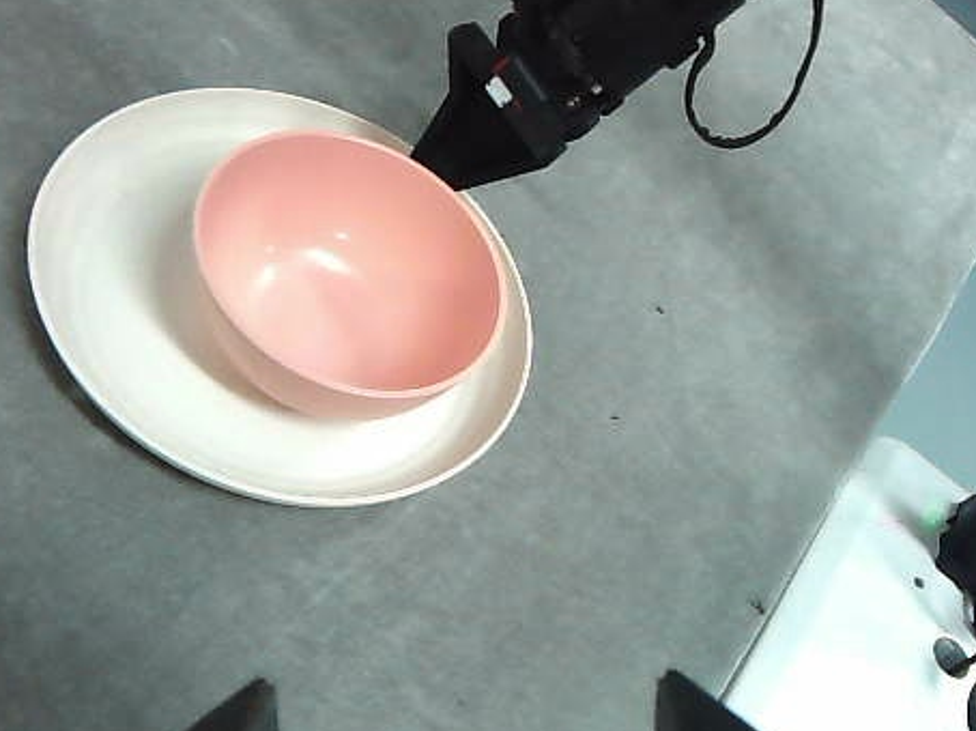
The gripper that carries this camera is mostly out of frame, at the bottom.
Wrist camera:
Lining the jaws up with the bowl at pixel (345, 271) requires a translation of 0.055 m to the left and 0.004 m up.
For the fingertips to be even with the bowl at pixel (345, 271), the arm must advance 0.320 m.
Depth-wise, along the approach, the plate at pixel (112, 276) lies in front of the fingers by 0.274 m.
Centering the claw on the plate at pixel (112, 276) means moving it 0.138 m to the left and 0.009 m up.
